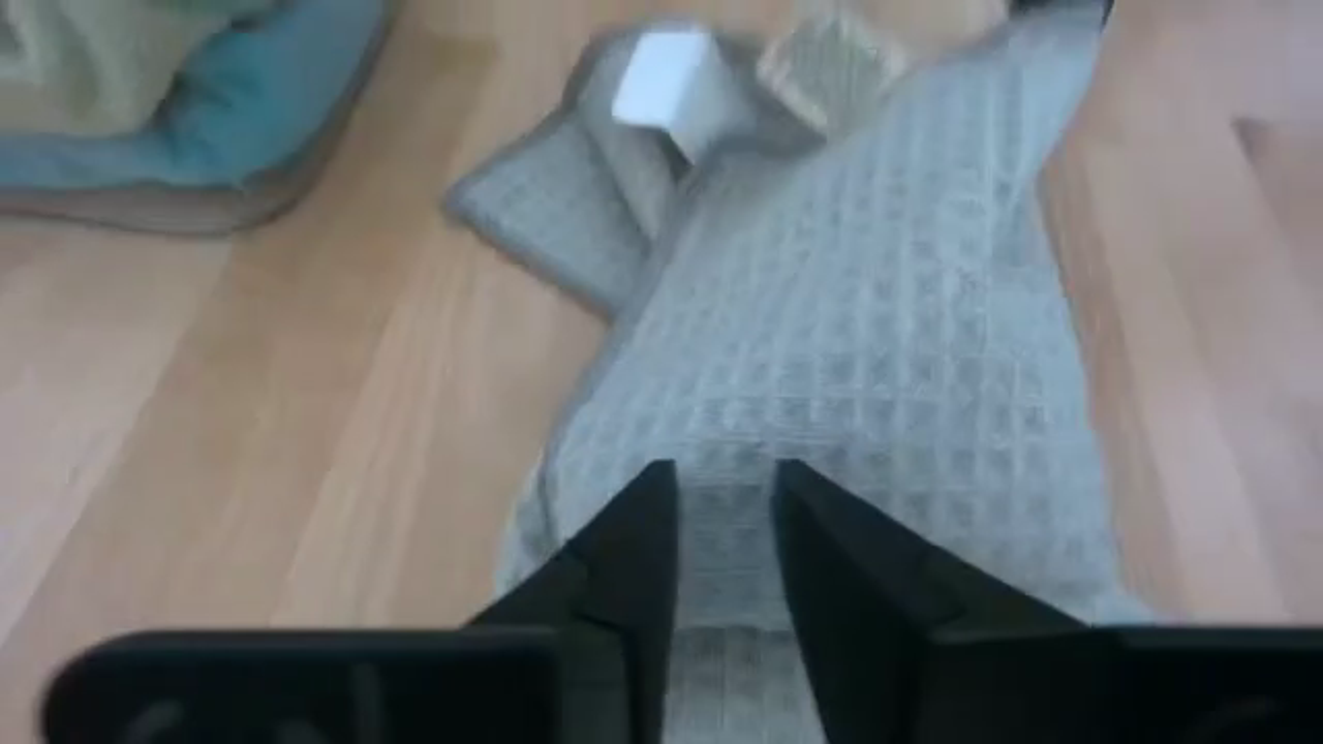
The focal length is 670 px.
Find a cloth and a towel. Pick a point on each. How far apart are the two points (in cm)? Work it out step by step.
Cloth: at (263, 83), depth ≈ 16.7 cm
Towel: at (94, 52), depth ≈ 13.6 cm
Gap in the image plane ≈ 1.8 cm
Depth gap = 16.7 - 13.6 = 3.1 cm
Straight-line distance = √(gap in the image plane² + depth gap²) = √(1.8² + 3.1²) = 3.6 cm
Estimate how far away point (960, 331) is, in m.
0.119
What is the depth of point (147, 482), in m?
0.147
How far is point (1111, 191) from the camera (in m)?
0.227
